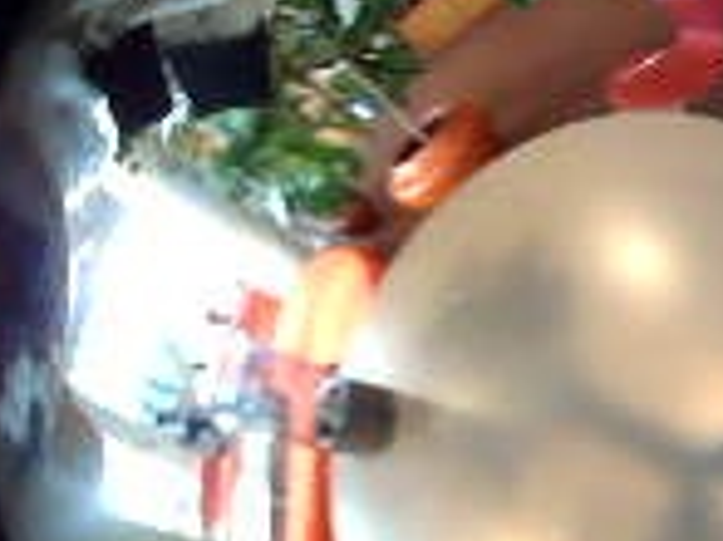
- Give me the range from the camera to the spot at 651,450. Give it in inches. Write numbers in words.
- Nine inches
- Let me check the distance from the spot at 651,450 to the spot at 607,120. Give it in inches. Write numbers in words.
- Nineteen inches
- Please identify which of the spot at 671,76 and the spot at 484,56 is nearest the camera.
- The spot at 671,76
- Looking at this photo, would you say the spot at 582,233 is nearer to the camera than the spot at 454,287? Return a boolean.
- True
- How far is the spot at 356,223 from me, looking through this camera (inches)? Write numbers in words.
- One hundred thirty inches
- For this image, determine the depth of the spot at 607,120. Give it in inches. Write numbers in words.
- Eighteen inches
